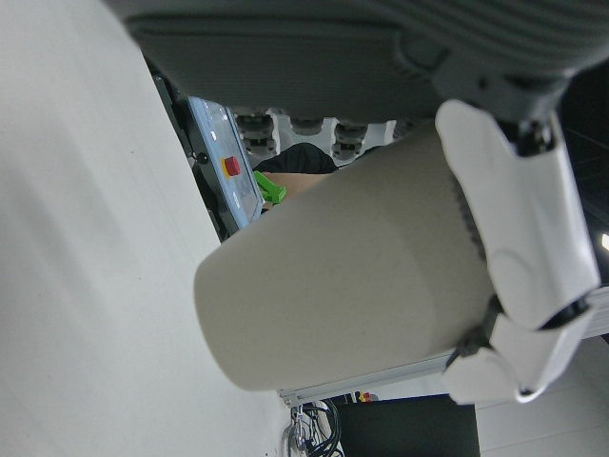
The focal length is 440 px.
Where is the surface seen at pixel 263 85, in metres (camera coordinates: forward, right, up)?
(0.087, -0.008, 0.028)

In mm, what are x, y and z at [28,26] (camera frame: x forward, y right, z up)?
(295, -187, 135)

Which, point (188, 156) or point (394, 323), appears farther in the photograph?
point (188, 156)

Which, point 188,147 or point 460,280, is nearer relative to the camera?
point 460,280

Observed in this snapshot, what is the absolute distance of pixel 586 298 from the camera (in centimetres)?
8.6

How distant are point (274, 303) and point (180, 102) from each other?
539 millimetres

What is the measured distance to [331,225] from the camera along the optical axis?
0.393 feet

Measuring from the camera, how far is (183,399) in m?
0.376

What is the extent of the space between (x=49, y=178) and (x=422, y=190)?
10.00 inches

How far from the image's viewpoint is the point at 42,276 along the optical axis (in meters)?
0.248

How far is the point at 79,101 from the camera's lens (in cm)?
33.5

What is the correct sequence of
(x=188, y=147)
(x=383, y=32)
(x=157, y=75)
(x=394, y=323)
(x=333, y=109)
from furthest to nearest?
(x=188, y=147) → (x=157, y=75) → (x=394, y=323) → (x=333, y=109) → (x=383, y=32)

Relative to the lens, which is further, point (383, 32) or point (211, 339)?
point (211, 339)

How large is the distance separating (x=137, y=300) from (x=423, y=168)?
0.960 ft

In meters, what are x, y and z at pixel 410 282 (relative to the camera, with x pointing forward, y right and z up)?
(0.110, 0.026, -0.014)

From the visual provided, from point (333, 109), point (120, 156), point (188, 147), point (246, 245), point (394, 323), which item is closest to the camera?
point (333, 109)

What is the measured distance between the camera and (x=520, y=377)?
3.86 inches

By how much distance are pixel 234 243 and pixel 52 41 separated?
27.9 centimetres

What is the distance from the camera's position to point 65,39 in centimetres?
33.8

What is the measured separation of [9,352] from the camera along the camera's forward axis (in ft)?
0.700

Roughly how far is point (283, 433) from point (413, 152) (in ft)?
2.083

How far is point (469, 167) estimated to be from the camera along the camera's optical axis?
0.080 meters
